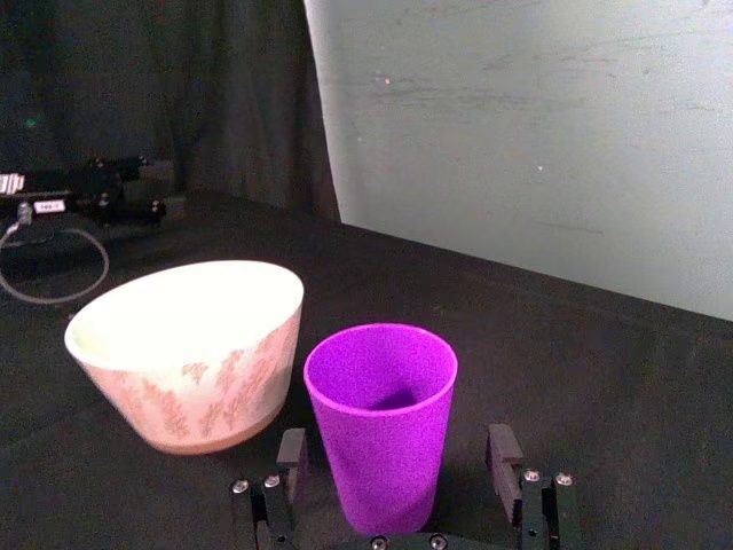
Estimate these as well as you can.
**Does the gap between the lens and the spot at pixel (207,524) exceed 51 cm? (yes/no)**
no

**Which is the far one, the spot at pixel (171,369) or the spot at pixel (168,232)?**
the spot at pixel (168,232)

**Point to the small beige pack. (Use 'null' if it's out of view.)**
null

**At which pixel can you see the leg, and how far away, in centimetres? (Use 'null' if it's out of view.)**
null

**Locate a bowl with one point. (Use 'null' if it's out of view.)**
(196,389)

